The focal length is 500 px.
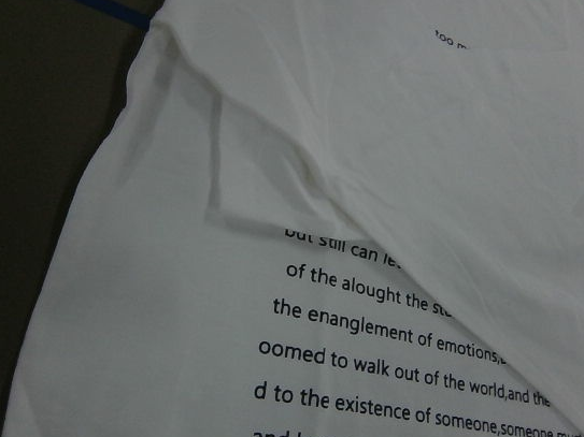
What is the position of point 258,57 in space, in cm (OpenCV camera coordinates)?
(-2.0, -9.8, 30.5)

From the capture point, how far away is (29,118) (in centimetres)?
23.9

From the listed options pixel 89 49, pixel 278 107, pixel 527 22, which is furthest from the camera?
pixel 527 22

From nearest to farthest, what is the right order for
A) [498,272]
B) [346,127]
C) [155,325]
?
[155,325] → [346,127] → [498,272]

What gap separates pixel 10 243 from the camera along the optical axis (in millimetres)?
222

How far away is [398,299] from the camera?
313 mm

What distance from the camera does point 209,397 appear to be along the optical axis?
0.798ft

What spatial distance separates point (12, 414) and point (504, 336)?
0.969 feet

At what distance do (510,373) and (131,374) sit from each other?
0.251 m

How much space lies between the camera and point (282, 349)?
0.877ft

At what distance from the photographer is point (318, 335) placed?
0.279 m

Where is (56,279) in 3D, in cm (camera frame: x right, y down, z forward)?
(-10.5, 2.7, 22.6)

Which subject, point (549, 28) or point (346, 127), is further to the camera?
point (549, 28)

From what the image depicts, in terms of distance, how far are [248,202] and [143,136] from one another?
0.213 feet

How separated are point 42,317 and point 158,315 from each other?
1.96 inches

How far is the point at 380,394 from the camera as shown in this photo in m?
0.288

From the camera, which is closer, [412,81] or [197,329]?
[197,329]

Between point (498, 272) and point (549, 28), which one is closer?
point (498, 272)

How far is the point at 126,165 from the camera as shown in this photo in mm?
253

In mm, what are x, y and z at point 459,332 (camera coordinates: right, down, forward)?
(111, 76, 330)

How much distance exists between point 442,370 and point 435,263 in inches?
2.69

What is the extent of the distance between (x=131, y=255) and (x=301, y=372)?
108 mm

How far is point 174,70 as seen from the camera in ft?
0.903
